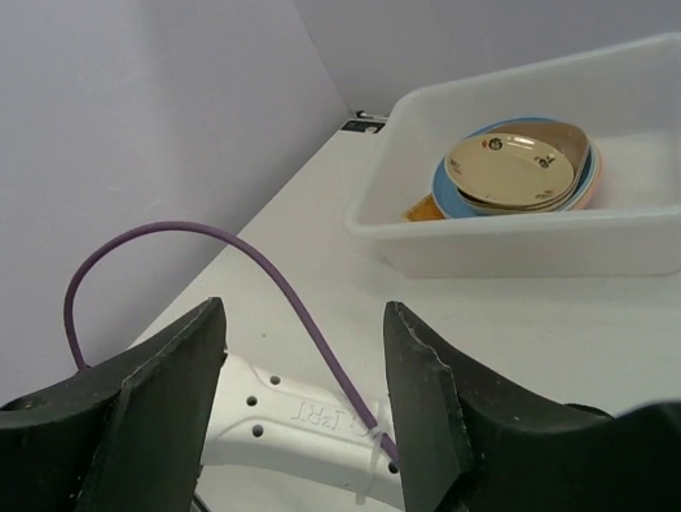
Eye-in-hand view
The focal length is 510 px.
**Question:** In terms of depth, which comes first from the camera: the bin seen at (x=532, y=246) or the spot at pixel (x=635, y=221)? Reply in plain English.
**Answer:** Between the bin seen at (x=532, y=246) and the spot at pixel (x=635, y=221), the one that comes first in depth is the spot at pixel (x=635, y=221).

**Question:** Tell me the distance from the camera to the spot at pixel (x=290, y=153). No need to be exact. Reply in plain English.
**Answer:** The spot at pixel (x=290, y=153) lies at roughly 42 inches from the camera.

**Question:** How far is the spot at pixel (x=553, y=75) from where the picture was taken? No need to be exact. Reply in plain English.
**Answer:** The spot at pixel (x=553, y=75) sits 27 inches from the camera.

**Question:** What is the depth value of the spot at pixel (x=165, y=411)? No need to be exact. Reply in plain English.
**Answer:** The distance from the camera to the spot at pixel (x=165, y=411) comes out to 4 inches.

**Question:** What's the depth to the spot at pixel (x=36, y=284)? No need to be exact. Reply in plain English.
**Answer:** Relative to the camera, the spot at pixel (x=36, y=284) sits at a depth of 31 inches.

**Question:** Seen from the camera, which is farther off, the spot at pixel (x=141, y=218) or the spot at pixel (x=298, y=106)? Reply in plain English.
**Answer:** As for the spot at pixel (x=141, y=218) and the spot at pixel (x=298, y=106), the farther away is the spot at pixel (x=298, y=106).

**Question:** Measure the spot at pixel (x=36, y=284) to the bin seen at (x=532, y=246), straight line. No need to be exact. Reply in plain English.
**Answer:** Measured point to point, the spot at pixel (x=36, y=284) and the bin seen at (x=532, y=246) are 29 inches apart.

